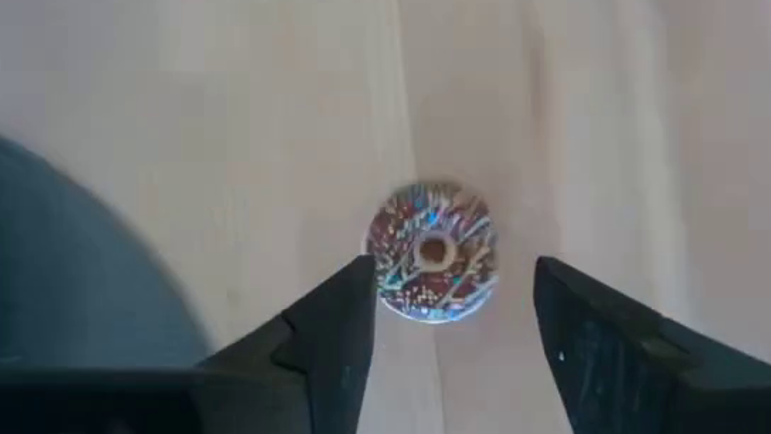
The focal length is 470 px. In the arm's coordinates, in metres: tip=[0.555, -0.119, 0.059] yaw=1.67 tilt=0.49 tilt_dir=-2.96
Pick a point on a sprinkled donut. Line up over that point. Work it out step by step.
Sprinkled donut: pixel (434, 253)
Where the gripper would land: (444, 285)
Offset right in the image ≈ -0.004 m
Offset up in the image ≈ 0.011 m
Image right, in the arm's axes = (cos(yaw), sin(yaw)) = (cos(1.67), sin(1.67)) = (-0.099, 0.995)
Image up, in the arm's axes = (-sin(yaw), cos(yaw)) = (-0.995, -0.099)
Move = offset right * image right + offset up * image up = -0.004 * (-0.099, 0.995) + 0.011 * (-0.995, -0.099) = (-0.011, -0.005) m
Target = tip + move = (0.555, -0.119) + (-0.011, -0.005) = (0.544, -0.124) m
Length of the move = sqrt((-0.011)^2 + (-0.005)^2) = 0.012 m
Lined up to begin with (within 0.02 m)? 0.012 < 0.02, so yes
